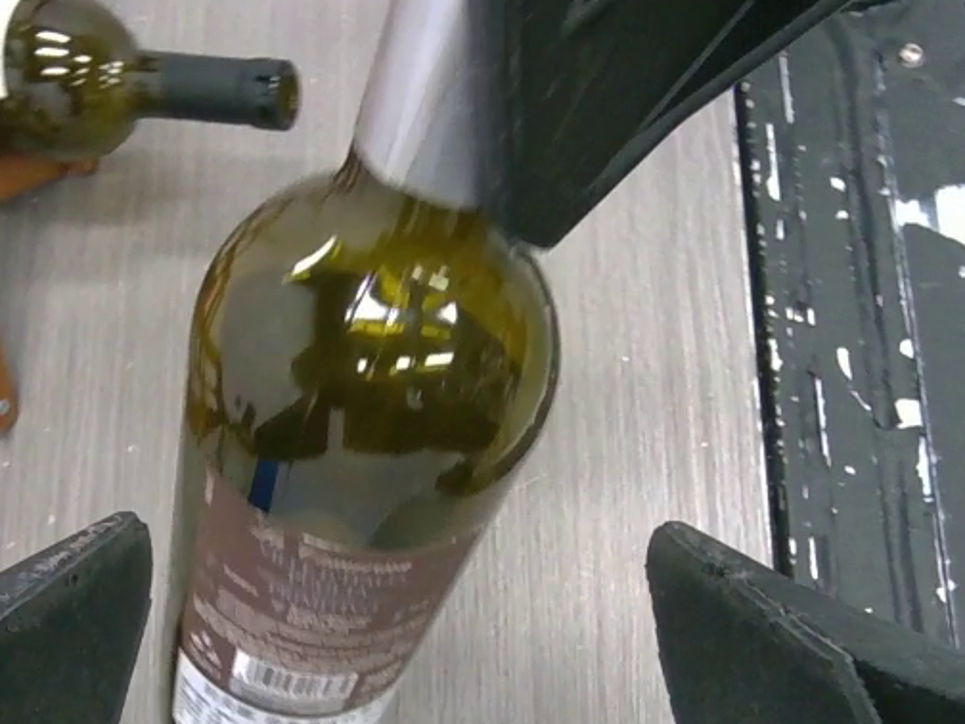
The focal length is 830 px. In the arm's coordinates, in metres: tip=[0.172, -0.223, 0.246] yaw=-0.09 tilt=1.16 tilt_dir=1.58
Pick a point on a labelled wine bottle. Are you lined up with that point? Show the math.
Labelled wine bottle: at (372, 330)
Spot straight below the gripper: (395, 535)
Error right in the picture ≈ 0.001 m
Error up in the picture ≈ 0.030 m
Picture right, in the arm's axes = (cos(yaw), sin(yaw)) = (cos(-0.09), sin(-0.09)) = (0.996, -0.090)
Picture up, in the arm's axes = (-sin(yaw), cos(yaw)) = (0.090, 0.996)
Move = error right * picture right + error up * picture up = 0.001 * (0.996, -0.090) + 0.030 * (0.090, 0.996) = (0.004, 0.030) m
Goal = tip + move = (0.172, -0.223) + (0.004, 0.030) = (0.176, -0.193) m
Distance to move = sqrt(0.004^2 + 0.030^2) = 0.030 m
Lined up (within 0.02 m)? 0.030 >= 0.02, so no
